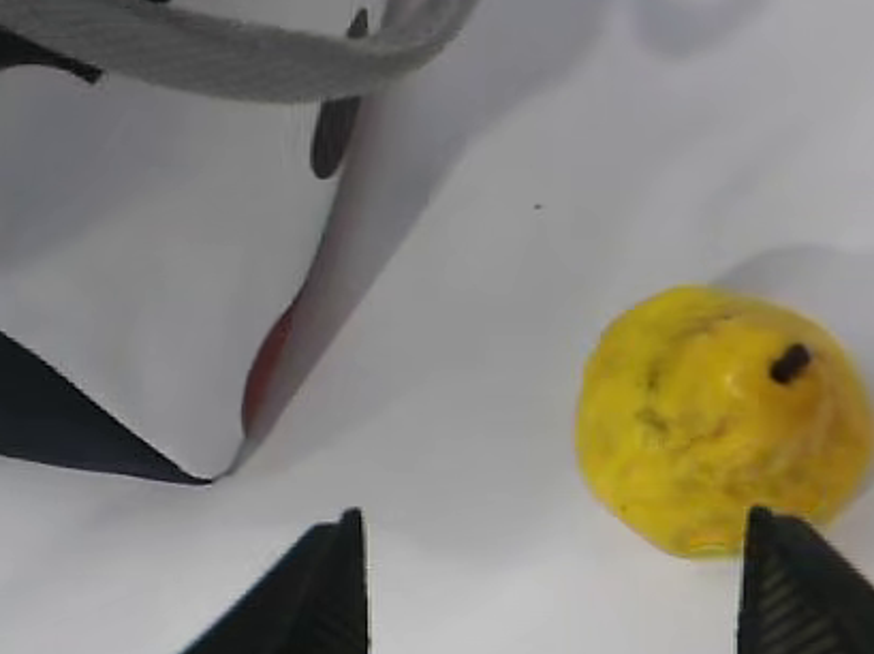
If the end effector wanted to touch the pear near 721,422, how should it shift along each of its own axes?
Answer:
3.9cm right, 3.1cm down, 9.8cm forward
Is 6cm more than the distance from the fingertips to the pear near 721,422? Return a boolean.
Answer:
false
